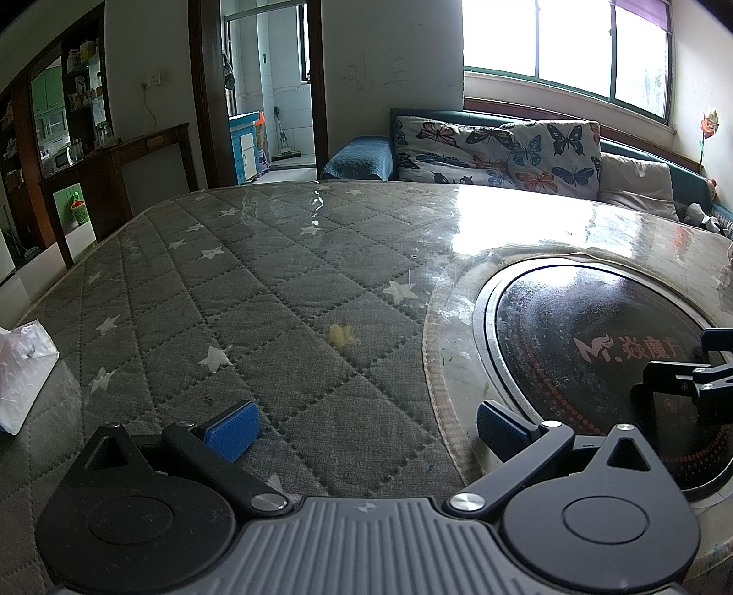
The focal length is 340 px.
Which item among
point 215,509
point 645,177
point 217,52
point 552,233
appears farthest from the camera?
point 217,52

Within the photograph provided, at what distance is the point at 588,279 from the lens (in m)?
0.261

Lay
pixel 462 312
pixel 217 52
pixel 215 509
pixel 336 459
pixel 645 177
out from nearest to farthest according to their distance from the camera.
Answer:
pixel 215 509 < pixel 336 459 < pixel 462 312 < pixel 645 177 < pixel 217 52

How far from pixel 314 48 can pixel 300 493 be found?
2103mm

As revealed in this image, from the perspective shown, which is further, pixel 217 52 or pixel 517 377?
pixel 217 52

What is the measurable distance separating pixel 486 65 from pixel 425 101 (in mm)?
992

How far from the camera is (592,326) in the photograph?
211mm

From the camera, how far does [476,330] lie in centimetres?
21.1

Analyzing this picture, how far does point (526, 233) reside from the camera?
1.070 ft

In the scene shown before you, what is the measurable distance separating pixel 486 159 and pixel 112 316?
1688mm

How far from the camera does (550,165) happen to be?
1440 mm

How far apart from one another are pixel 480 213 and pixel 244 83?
13.901 ft

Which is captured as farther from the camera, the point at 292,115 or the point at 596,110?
the point at 292,115

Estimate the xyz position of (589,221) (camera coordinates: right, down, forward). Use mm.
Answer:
(295, -135, 374)

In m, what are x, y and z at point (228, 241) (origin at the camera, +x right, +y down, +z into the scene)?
(-0.145, -0.083, 0.322)

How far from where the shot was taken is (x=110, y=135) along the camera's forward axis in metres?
1.646

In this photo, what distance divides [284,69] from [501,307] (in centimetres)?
439.1

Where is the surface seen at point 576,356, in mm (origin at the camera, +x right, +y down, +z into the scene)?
(131, 22, 188)

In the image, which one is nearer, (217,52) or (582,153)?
(582,153)

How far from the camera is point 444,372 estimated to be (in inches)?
7.15

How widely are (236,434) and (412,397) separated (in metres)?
0.086

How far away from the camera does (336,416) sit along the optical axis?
0.158 meters

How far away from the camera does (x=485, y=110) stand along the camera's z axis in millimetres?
1718
